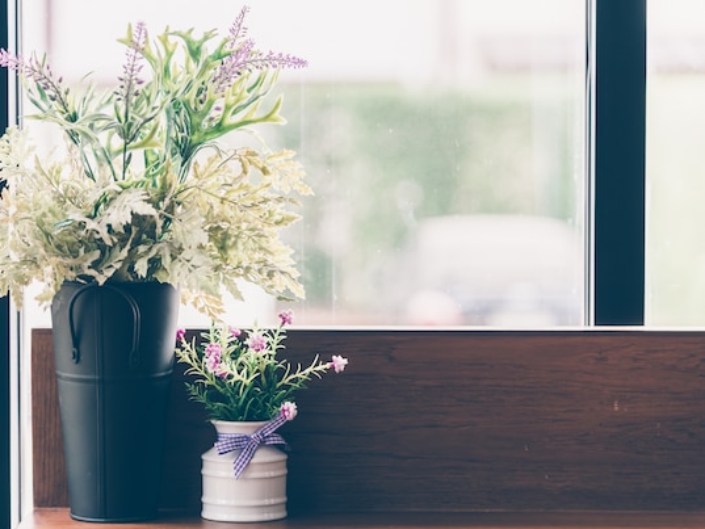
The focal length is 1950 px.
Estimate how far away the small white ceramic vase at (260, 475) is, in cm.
180.0
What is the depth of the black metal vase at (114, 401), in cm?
178.1
